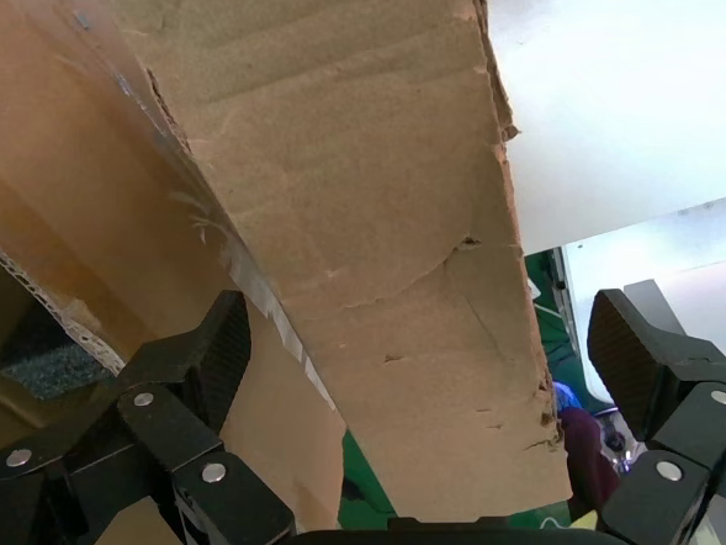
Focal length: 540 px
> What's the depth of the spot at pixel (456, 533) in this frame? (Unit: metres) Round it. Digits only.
0.07
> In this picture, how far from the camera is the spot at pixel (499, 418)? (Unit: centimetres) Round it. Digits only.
14
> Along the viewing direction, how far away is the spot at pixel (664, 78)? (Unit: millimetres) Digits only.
332
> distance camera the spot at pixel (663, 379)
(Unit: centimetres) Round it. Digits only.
12
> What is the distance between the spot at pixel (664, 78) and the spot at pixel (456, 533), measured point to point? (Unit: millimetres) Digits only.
352
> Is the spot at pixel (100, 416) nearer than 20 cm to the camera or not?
yep
